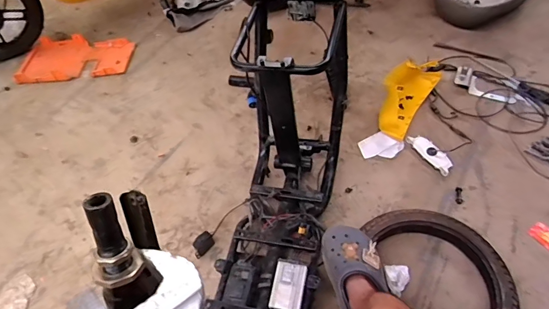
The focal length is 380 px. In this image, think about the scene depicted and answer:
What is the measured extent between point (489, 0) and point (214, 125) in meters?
1.216

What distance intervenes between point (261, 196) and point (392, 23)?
3.194ft

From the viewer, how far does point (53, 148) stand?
1234 millimetres

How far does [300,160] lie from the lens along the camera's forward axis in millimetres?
987

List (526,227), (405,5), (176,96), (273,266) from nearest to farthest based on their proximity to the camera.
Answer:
1. (273,266)
2. (526,227)
3. (176,96)
4. (405,5)

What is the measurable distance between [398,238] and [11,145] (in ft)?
4.018

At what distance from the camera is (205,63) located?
1416 millimetres

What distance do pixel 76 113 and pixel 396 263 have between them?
113.3 cm

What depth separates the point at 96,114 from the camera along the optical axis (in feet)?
4.362

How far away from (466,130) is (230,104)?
753mm

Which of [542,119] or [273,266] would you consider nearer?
[273,266]

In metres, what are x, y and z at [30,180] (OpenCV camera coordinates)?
(-0.729, 0.077, 1.164)

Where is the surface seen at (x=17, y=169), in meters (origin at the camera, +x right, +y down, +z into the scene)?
(-0.785, 0.047, 1.191)

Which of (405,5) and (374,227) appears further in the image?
(405,5)

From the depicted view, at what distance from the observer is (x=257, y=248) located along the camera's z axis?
941 mm

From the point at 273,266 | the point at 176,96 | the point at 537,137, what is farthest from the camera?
the point at 176,96

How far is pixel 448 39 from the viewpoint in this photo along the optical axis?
4.811 feet

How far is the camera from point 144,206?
1.210 ft

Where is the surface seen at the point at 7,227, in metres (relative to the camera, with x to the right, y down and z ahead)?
(-0.730, 0.200, 1.067)

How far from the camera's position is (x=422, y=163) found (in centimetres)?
109.2

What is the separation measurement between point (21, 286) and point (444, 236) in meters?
1.046

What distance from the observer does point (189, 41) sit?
5.009 feet

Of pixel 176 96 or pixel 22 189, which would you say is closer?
pixel 22 189
